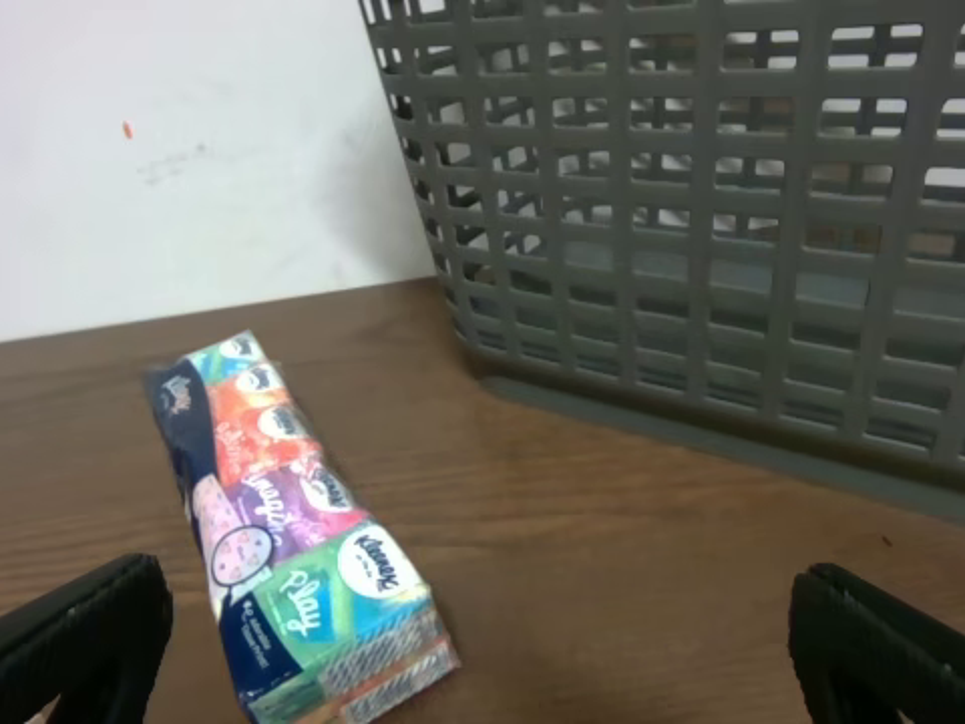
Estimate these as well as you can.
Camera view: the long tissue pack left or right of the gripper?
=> left
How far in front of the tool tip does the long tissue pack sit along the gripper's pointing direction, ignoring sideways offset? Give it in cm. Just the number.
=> 9.3
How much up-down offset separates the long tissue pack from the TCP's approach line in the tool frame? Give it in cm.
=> 11.6 down
